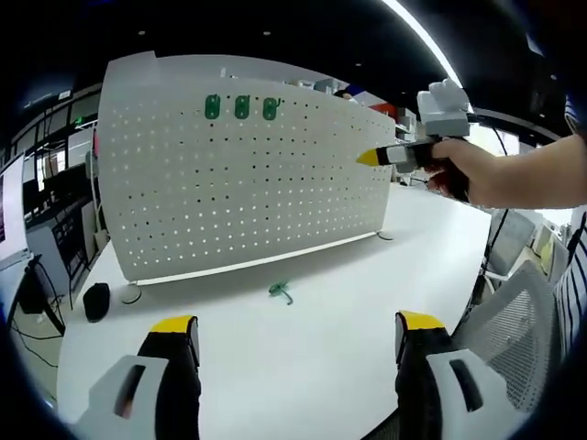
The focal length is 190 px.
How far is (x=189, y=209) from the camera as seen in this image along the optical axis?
0.999 ft

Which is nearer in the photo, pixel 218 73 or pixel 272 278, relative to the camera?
pixel 272 278

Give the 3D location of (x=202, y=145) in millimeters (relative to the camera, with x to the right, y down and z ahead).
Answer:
(-154, -133, 276)

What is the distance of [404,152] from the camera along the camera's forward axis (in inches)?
8.28

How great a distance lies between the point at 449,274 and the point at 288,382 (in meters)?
0.45

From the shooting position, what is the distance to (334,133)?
15.40 inches

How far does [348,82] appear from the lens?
296.0 centimetres

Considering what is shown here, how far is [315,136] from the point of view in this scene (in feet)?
1.22

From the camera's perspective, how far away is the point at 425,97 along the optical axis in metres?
0.16

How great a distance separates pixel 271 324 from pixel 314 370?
0.10 m

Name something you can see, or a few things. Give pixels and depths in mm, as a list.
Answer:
- white pegboard (249,175): 337 mm

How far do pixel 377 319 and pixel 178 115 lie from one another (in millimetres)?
465

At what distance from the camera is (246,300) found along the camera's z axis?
308 millimetres

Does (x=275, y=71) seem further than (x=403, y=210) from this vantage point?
Yes

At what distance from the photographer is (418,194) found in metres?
1.40

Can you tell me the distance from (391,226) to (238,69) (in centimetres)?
299.0

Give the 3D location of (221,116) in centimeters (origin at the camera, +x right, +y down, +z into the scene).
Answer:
(-12.4, -18.3, 27.3)

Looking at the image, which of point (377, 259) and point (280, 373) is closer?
point (280, 373)
